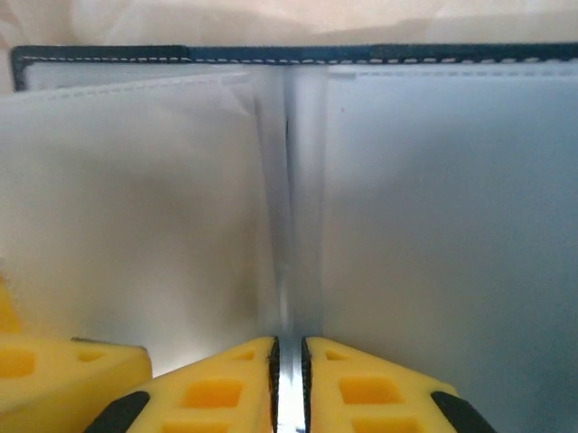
what is distance between the card holder at 99,54 and the spot at 531,266
[centimeters] Round it. -> 11 cm
What's the range from the camera to the spot at 381,32? [centimeters] Round it. -> 7 cm
what is distance of the card holder at 99,54 to the camera
[centimeters] Round it. -> 9 cm
Say the depth of the spot at 397,310. [centimeters] Round it. -> 8 cm
Tell me if the spot at 346,231 is nearer to the camera than 20 cm. -> yes
Quick one: depth of the spot at 391,266? [centimeters] Round it. -> 8 cm
